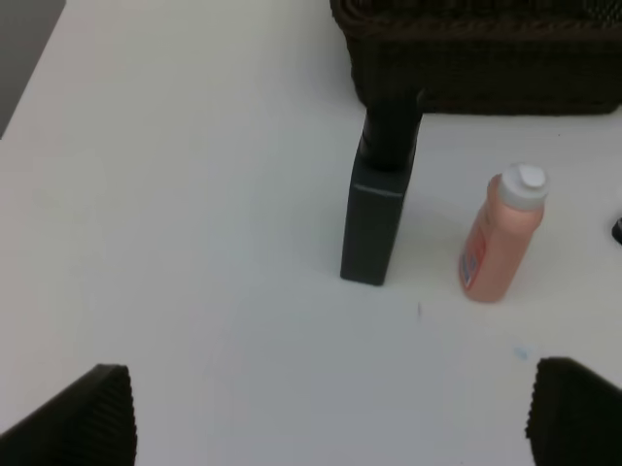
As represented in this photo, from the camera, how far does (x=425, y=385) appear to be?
399 millimetres

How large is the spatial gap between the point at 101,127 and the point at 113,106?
28 mm

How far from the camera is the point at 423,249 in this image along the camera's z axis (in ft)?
1.516

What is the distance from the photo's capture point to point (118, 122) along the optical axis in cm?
53.3

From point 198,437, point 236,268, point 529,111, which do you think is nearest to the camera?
point 198,437

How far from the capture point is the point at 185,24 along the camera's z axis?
24.26 inches

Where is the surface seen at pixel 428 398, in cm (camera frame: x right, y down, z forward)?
(7.8, 11.2, 39.4)

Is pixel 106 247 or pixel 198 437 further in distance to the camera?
pixel 106 247

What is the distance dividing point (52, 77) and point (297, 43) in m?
0.238

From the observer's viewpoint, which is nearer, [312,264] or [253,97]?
[312,264]

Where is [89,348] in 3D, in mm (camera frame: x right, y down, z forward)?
(-151, 81, 408)

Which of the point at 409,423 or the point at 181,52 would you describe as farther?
the point at 181,52

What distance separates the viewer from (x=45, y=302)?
16.86 inches

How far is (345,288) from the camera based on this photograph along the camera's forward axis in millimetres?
440

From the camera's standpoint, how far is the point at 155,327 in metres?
0.418

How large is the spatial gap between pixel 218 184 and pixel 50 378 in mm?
193

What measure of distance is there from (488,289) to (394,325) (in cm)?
7.1

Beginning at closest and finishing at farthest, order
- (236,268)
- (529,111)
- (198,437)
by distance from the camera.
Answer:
1. (198,437)
2. (236,268)
3. (529,111)

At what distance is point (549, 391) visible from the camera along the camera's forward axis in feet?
0.345

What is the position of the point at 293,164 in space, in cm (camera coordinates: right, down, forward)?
(-1.5, -5.7, 50.9)

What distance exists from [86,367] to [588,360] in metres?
0.342

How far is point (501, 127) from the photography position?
540 mm

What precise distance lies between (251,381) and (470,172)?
0.846ft
